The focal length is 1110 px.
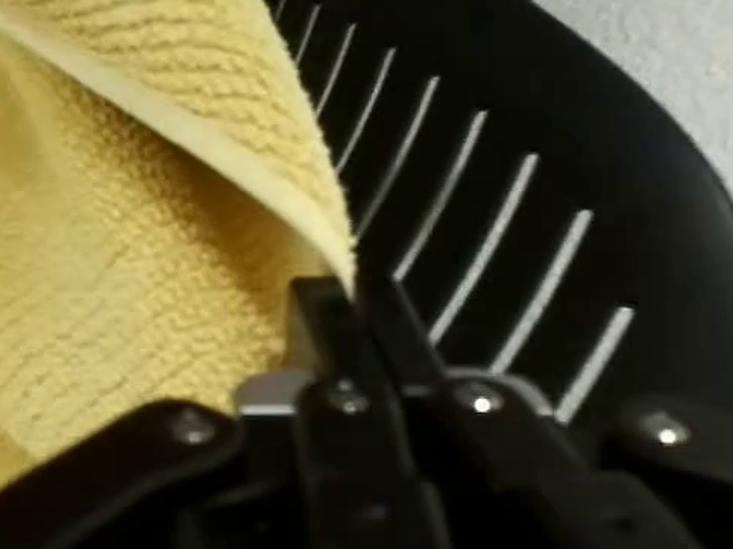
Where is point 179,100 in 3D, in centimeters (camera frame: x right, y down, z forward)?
(-2.8, -2.6, 16.3)

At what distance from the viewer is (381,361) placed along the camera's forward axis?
144 mm

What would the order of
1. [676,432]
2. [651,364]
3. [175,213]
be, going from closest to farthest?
[676,432] < [175,213] < [651,364]

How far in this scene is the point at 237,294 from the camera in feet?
0.57

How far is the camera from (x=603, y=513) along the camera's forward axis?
0.11 metres

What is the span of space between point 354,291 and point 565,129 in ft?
0.76

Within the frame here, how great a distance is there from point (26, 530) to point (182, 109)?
8.0 centimetres

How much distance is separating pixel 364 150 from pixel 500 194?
6.6 centimetres

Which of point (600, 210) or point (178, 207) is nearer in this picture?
point (178, 207)

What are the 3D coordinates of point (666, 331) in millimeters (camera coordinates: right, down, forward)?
(86, 16, 351)

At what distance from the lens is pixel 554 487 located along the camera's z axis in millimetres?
110

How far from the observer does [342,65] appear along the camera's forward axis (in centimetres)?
45.0

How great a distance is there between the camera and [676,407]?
5.20 inches

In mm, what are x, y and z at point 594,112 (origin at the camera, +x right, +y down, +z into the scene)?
(71, -52, 375)

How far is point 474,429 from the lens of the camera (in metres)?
0.13

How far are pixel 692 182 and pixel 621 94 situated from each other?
37 mm

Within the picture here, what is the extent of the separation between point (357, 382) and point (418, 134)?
292 mm

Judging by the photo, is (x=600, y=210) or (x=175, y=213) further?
(x=600, y=210)

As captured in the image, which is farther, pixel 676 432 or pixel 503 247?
pixel 503 247

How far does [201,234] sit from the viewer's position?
177 millimetres

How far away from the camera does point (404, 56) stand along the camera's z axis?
0.43m

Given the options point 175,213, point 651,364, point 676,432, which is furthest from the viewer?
point 651,364
